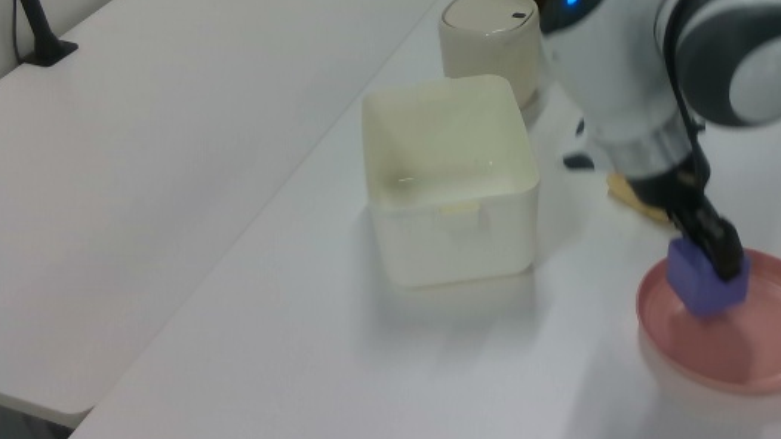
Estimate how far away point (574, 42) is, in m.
0.700
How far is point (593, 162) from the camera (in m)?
0.812
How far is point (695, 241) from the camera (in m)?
0.856
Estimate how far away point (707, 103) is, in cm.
65.8
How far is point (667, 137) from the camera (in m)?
0.762
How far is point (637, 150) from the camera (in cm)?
76.5
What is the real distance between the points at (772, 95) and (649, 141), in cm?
13.7
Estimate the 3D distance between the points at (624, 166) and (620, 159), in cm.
1.0
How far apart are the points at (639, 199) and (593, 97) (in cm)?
15.0
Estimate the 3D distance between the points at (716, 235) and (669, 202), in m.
0.051
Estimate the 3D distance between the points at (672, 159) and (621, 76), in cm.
10.4
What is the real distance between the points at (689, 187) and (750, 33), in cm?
21.1
